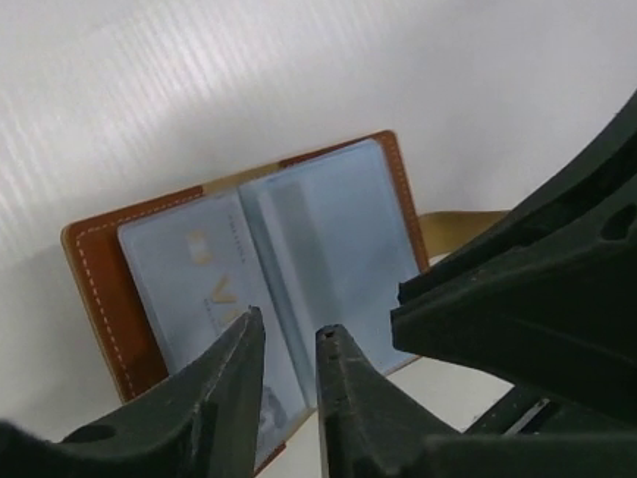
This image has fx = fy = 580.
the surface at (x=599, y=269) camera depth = 13 centimetres.
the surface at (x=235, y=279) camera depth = 21 centimetres.
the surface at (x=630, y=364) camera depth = 14 centimetres.
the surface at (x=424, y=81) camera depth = 27 centimetres.
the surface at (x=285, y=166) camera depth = 23 centimetres.
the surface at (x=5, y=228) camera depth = 18 centimetres.
